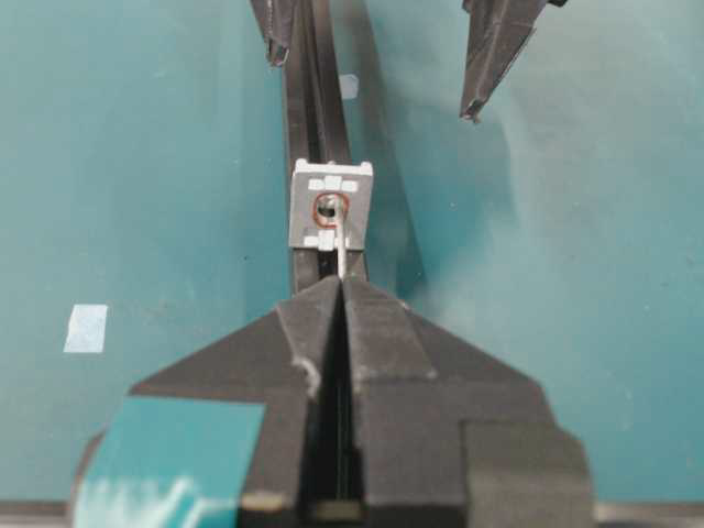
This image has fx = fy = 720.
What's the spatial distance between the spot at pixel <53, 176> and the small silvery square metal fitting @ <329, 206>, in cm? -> 12.1
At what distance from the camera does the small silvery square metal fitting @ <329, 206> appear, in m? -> 0.182
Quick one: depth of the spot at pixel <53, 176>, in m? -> 0.251
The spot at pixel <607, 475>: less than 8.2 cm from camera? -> no
